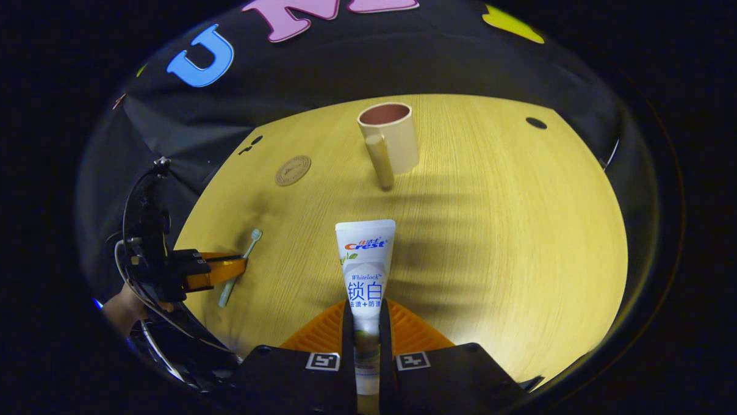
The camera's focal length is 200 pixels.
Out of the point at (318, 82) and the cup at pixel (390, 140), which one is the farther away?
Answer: point at (318, 82)
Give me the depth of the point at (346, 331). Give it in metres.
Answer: 0.087
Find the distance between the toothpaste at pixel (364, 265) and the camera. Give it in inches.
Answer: 5.2
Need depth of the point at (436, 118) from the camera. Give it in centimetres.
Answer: 37.2
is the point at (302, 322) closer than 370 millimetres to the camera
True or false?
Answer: true
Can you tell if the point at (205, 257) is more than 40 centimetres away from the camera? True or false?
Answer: false
